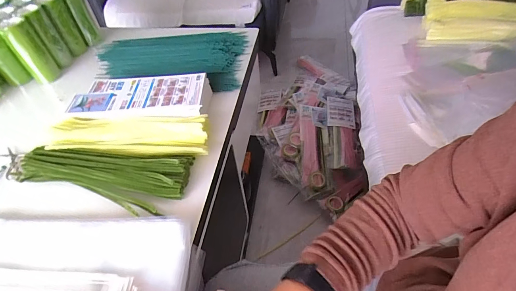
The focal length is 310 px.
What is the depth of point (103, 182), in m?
0.506
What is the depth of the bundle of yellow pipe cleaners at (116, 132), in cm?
57.8
